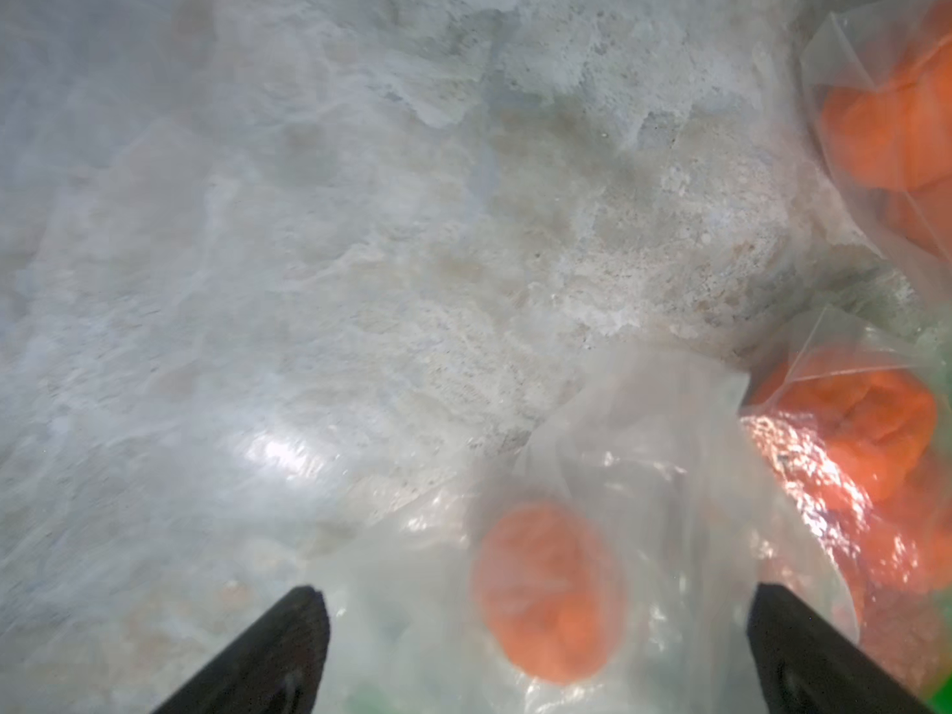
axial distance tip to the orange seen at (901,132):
12.7 centimeters.
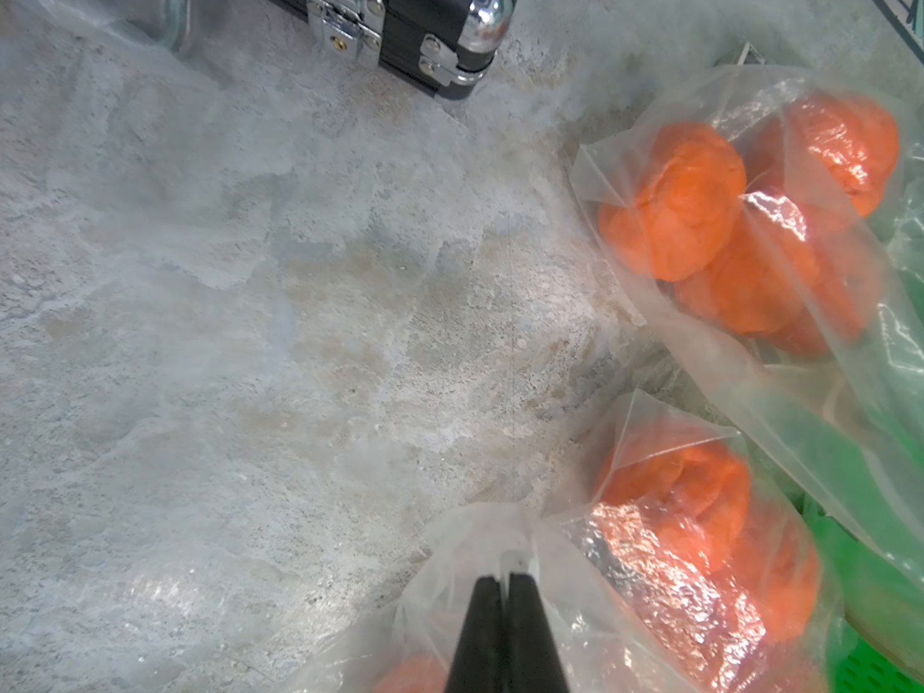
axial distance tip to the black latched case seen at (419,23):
11.6 centimeters.
